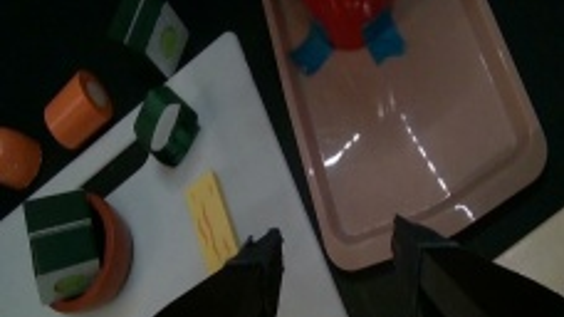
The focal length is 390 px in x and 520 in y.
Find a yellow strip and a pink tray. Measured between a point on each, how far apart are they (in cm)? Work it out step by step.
Yellow strip: pixel (209, 214), depth ≈ 28.4 cm
Pink tray: pixel (434, 130), depth ≈ 26.4 cm
Gap across the image ≈ 16.5 cm
Depth gap = 28.4 - 26.4 = 2.0 cm
Straight-line distance = sqrt(gap across the image^2 + depth gap^2) = sqrt(16.5^2 + 2.0^2) = 16.6 cm
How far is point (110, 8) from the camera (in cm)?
38.1
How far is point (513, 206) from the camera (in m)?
0.24
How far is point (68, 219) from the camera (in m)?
0.27
